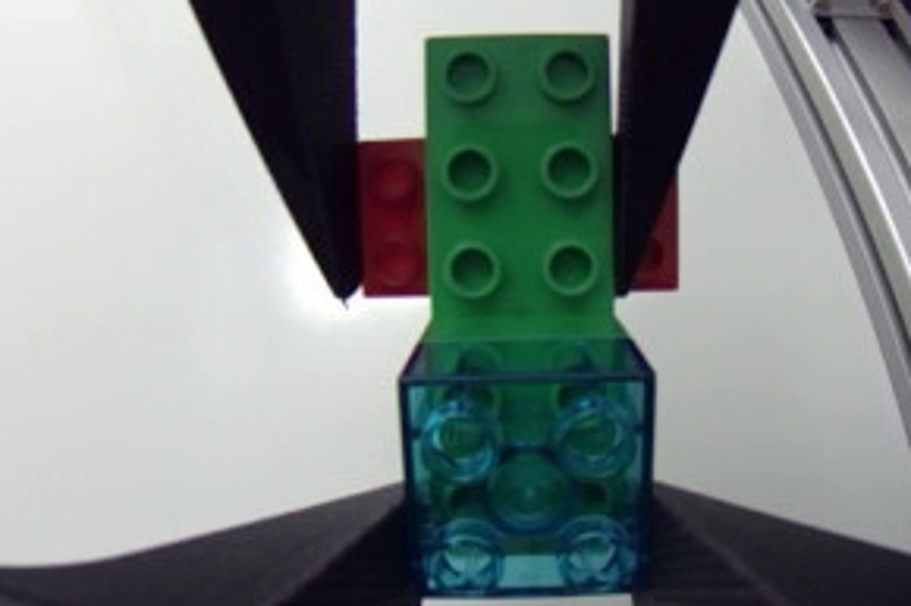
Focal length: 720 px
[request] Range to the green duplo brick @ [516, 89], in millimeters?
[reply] 113 millimeters
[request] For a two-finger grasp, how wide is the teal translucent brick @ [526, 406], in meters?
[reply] 0.030 meters
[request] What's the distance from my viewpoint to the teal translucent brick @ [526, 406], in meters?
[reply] 0.092 meters
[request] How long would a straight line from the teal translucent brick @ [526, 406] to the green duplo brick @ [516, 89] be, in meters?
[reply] 0.053 meters
